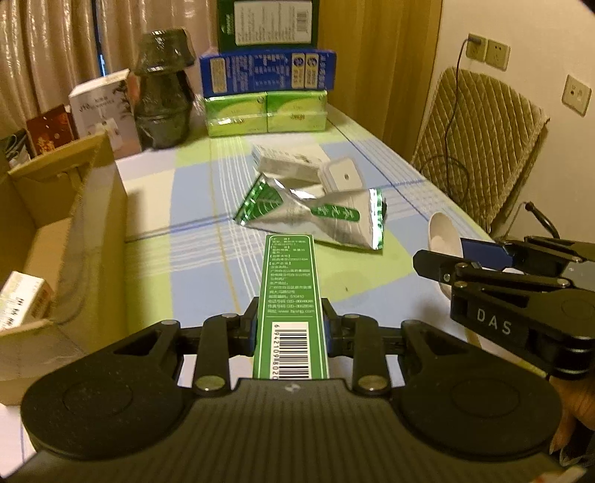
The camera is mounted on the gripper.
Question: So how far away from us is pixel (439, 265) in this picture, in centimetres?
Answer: 14.5

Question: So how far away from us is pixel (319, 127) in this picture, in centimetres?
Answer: 59.0

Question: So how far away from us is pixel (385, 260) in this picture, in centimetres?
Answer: 33.2

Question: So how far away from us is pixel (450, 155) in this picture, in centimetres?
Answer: 80.6

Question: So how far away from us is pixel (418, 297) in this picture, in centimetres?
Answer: 28.9

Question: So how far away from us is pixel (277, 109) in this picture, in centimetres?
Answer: 54.7

